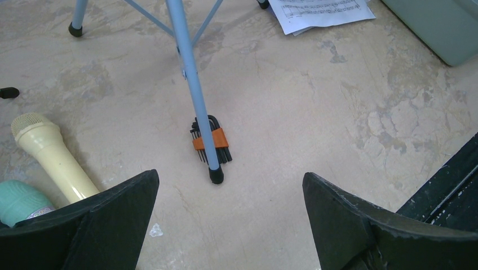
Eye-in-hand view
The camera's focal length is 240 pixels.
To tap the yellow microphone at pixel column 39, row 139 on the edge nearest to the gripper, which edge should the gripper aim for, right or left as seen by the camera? right
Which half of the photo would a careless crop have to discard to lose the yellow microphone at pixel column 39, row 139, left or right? left
